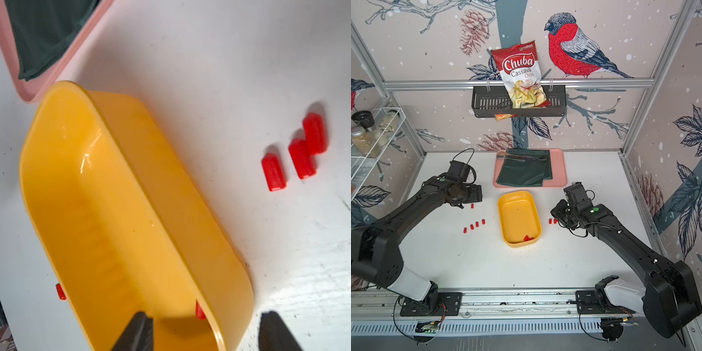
Does the camera see pixel 308,180 at a greater distance than the box at 111,219? True or false?
false
Estimate the true distance between the box at 111,219 and pixel 146,0. Answer in millimetres.
203
Estimate the distance from the camera to pixel 272,249. Answer in millimetres.
208
ok so pixel 66,303 and pixel 145,286, which one is further away from the camera in this shot
pixel 66,303
Pixel 302,229 to pixel 66,303, how far, in millimetres?
384
what is distance of pixel 277,64 to the camera
Answer in millimetres.
178
Measure how far pixel 277,64 and pixel 272,249 are from each other. Answer in millimetres.
122
